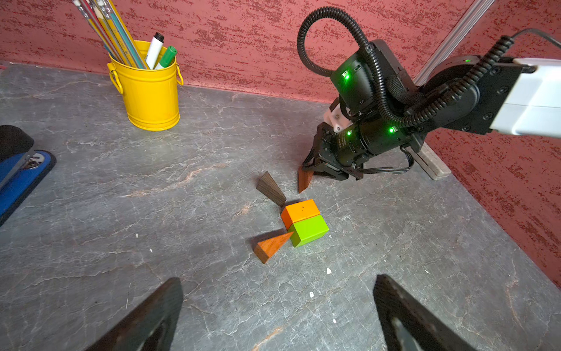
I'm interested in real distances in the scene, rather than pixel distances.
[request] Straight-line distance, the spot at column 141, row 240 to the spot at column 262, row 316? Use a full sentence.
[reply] The estimated distance from the spot at column 262, row 316 to the spot at column 141, row 240 is 18.9 centimeters.
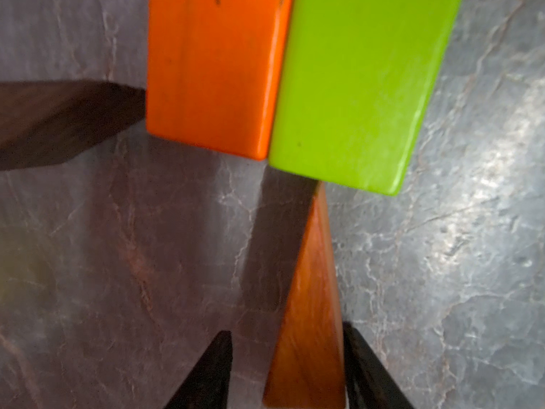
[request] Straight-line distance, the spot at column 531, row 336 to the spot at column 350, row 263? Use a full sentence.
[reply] The estimated distance from the spot at column 350, row 263 to the spot at column 531, row 336 is 6.5 centimeters.
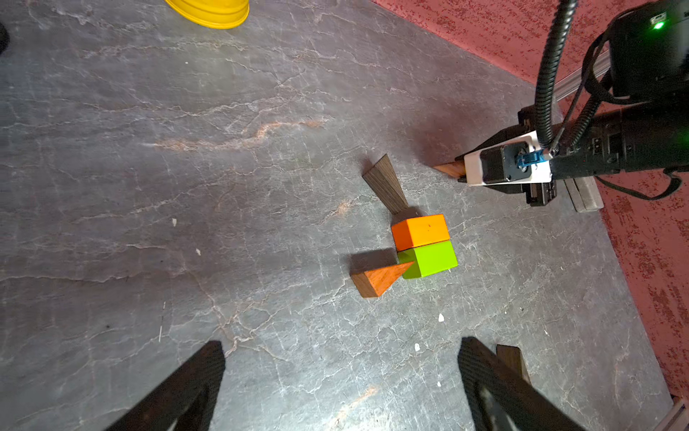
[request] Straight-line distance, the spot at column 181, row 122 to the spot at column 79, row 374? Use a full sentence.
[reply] The estimated distance from the spot at column 79, row 374 to the spot at column 181, row 122 is 18.5 centimeters.
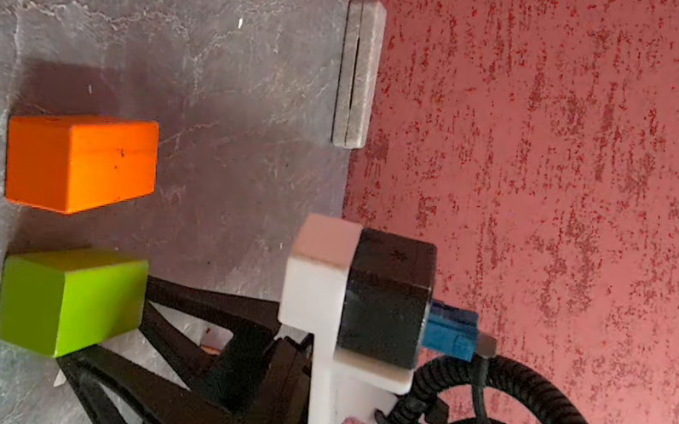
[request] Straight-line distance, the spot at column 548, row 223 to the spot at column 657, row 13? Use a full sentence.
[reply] The estimated distance from the spot at column 657, row 13 to the spot at column 548, row 223 is 27.2 centimeters.
